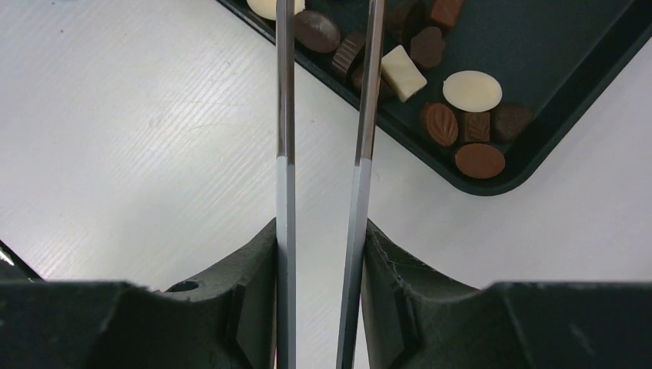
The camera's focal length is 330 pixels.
Query: how far is the black tray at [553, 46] away from the gripper tips
Report lengths in millimetres.
Result: Approximately 224 mm.
Query: How far is the dark chocolate at [478, 157] from the end of the gripper fingers? Report lengths in millimetres.
Result: The fingertips are 144 mm from the dark chocolate at [478, 157].
